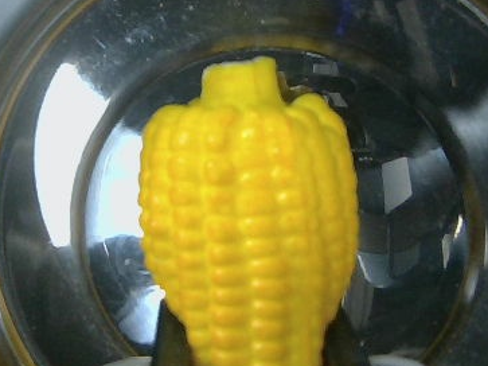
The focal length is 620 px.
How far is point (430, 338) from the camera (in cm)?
19.4
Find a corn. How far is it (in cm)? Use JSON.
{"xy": [249, 220], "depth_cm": 12.9}
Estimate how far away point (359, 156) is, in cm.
19.7
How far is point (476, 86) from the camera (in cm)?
18.0
